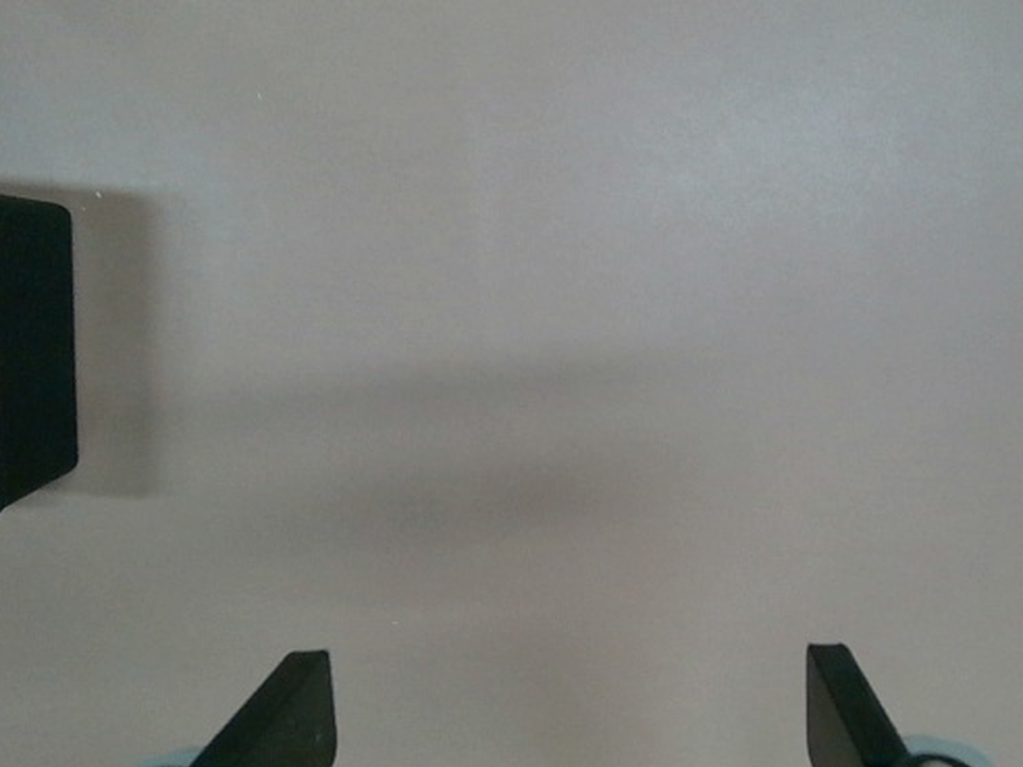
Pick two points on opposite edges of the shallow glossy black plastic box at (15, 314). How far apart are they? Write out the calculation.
Actual size ≈ 22.0 cm
Endpoints: (15, 198), (15, 499)
Size in pixels = 499 − 198 = 301 px
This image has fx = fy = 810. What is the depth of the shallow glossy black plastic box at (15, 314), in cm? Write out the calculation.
Depth = focal length × actual size / size in pixels = 810 × 22.0 / 301 = 59.2 cm
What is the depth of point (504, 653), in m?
0.687
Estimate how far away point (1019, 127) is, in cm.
60.0
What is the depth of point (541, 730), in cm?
69.7
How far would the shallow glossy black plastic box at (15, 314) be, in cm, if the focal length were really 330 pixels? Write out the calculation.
Depth = focal length × actual size / size in pixels = 330 × 22.0 / 301 = 24.1 cm
